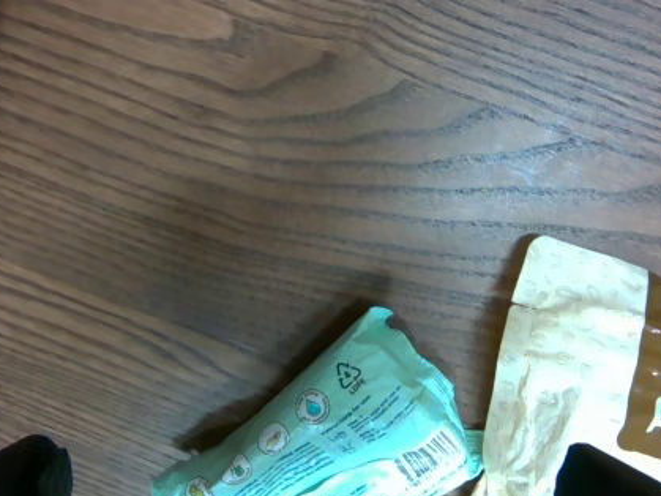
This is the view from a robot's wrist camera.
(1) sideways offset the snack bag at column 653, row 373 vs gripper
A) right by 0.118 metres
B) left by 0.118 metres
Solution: A
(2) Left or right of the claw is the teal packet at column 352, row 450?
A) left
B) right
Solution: B
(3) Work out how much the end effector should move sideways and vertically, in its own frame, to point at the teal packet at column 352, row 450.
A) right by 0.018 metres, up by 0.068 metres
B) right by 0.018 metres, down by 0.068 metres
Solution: B
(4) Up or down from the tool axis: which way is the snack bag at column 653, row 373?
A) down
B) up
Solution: A
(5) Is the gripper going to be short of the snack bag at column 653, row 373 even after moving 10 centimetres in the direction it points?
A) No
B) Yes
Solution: A
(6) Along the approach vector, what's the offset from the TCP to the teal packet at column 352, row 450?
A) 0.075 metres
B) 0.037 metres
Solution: A
